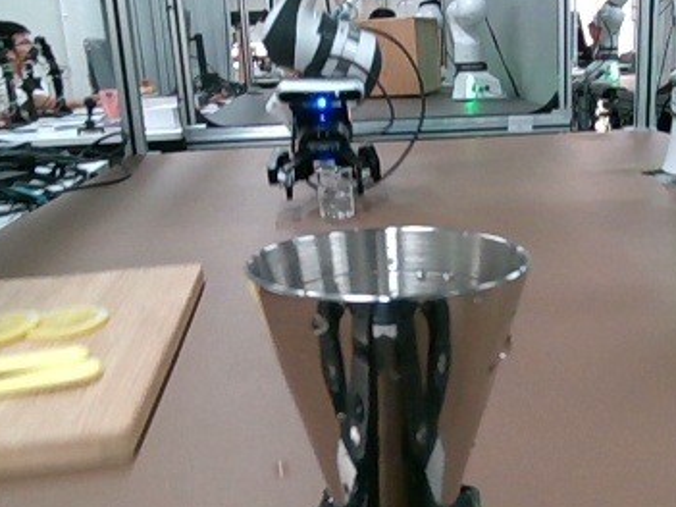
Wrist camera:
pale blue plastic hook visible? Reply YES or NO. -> NO
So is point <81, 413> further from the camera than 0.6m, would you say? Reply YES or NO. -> NO
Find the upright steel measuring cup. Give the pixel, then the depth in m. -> <386, 359>, 0.112m
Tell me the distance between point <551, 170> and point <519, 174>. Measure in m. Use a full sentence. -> A straight line from point <551, 170> to point <519, 174> would be 0.069m long.
